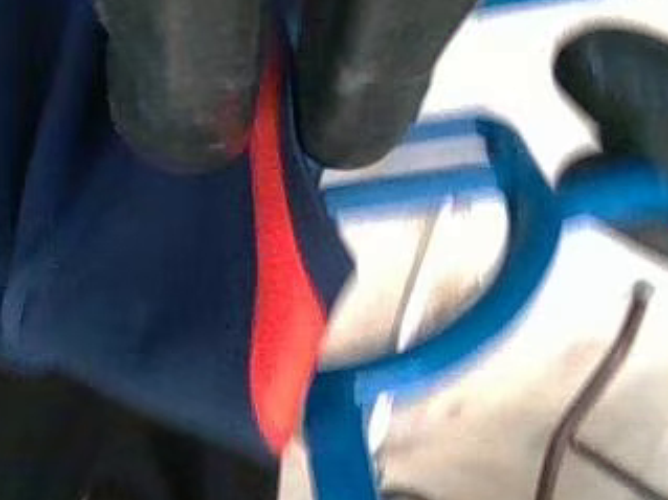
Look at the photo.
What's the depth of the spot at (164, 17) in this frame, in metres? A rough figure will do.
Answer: 0.07
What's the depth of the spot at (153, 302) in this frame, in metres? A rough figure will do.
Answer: 0.11
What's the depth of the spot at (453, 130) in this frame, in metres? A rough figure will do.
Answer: 0.15
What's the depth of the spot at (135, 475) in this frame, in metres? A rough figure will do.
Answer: 0.69
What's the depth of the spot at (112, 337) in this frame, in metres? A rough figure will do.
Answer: 0.11
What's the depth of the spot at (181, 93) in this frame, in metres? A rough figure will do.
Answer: 0.08
